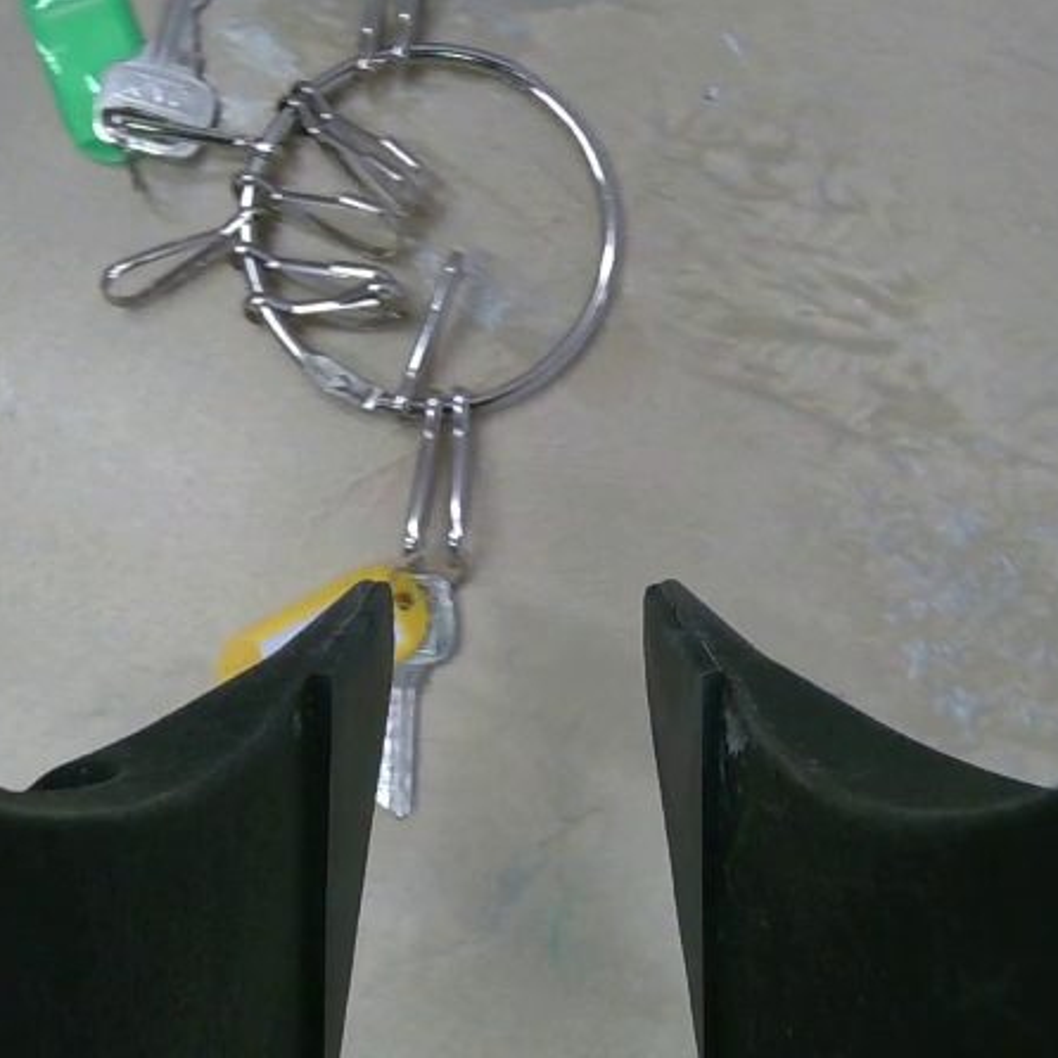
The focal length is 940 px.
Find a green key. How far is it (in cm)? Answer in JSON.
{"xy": [79, 15], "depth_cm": 20.6}
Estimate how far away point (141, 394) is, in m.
0.205
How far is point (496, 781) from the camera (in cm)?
20.5
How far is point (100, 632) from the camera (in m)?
0.203
